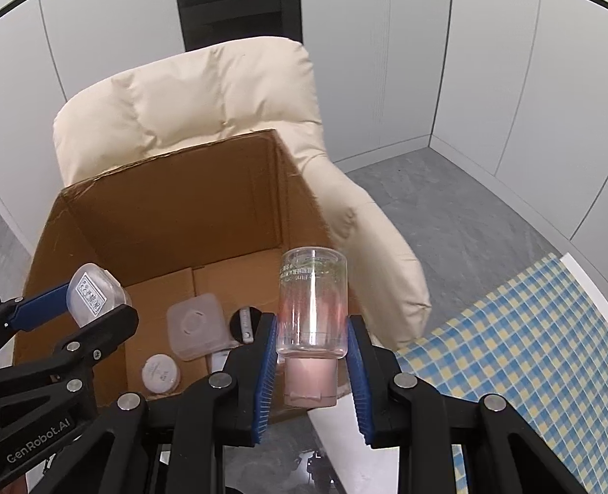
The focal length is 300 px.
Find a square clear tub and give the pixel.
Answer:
(196, 326)

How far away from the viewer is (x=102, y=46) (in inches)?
21.01

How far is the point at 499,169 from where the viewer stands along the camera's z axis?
113.0 cm

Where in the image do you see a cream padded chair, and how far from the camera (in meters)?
(218, 93), 0.487 meters

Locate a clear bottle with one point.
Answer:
[313, 304]

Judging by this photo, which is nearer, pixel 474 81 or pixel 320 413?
pixel 320 413

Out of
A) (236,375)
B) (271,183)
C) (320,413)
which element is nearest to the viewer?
(236,375)

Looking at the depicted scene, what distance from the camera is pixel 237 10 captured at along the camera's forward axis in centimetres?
65.4

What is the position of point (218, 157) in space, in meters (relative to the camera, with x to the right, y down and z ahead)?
(-0.104, -0.107, 0.345)

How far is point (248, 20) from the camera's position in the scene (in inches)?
27.24

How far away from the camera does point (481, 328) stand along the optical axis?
1.127 ft

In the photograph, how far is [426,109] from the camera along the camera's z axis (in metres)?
1.289

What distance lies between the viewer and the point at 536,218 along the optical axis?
3.394 feet

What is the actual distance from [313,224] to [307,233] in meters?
0.044

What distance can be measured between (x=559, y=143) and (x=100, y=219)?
1.373 meters

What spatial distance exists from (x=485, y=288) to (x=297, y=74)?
2.900 feet

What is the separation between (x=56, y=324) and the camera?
234mm

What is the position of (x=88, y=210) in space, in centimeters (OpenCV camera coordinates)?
(-28.3, -4.7, 32.3)

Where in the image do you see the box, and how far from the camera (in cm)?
(169, 196), 36.0 cm

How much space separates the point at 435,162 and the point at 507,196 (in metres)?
0.406

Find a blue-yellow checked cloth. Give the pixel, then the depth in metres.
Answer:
[552,339], 0.315 metres

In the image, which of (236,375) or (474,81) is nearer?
(236,375)
